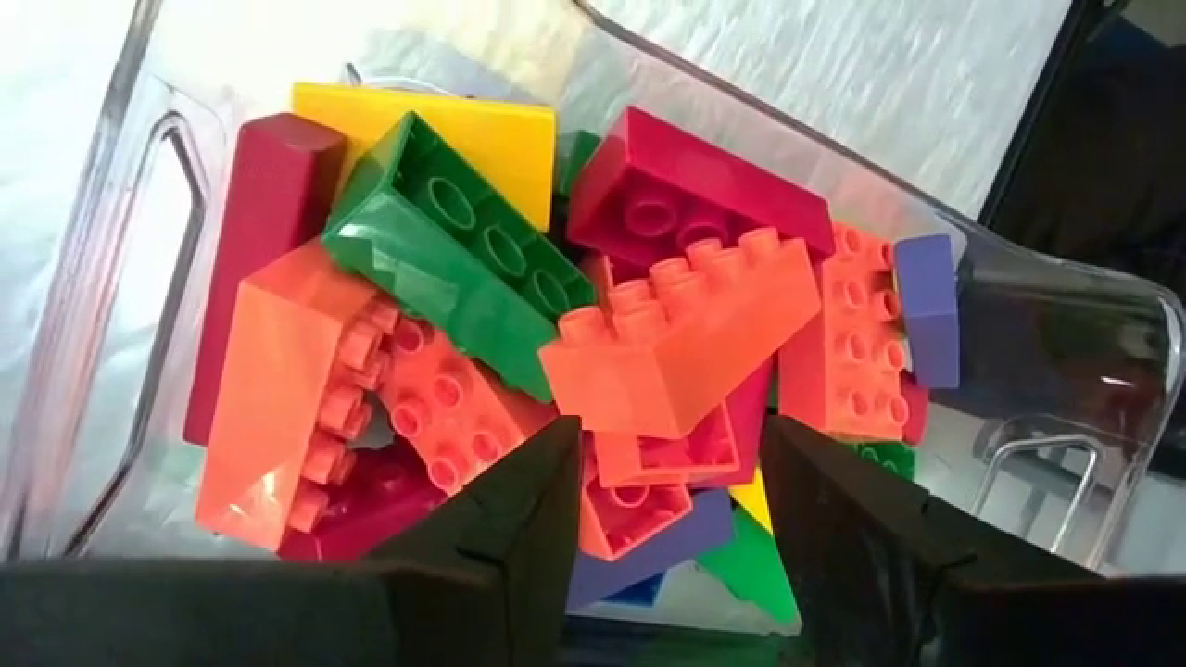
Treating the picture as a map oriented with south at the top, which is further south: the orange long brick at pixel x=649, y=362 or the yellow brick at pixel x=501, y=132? the yellow brick
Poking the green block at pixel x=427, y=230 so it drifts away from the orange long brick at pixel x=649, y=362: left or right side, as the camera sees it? right
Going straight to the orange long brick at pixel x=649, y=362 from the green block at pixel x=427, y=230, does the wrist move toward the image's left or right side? right
